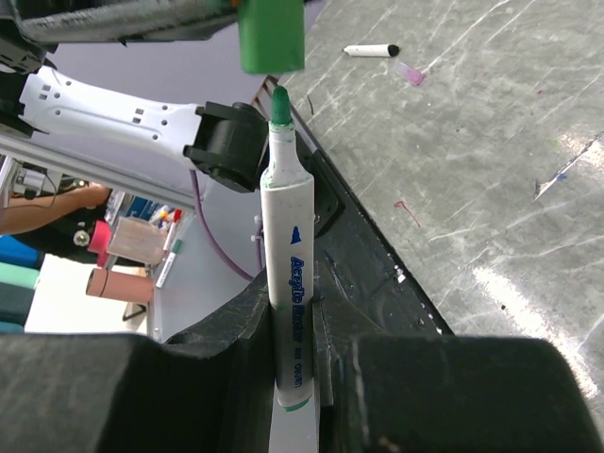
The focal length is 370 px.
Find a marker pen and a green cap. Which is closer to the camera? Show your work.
Marker pen: pixel (286, 184), depth ≈ 8.5 cm
Green cap: pixel (271, 24), depth ≈ 6.2 cm
Comparison: 6.2 < 8.5
Closer: green cap
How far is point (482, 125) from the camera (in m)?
0.308
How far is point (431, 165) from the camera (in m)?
0.338
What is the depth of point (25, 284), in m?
2.367
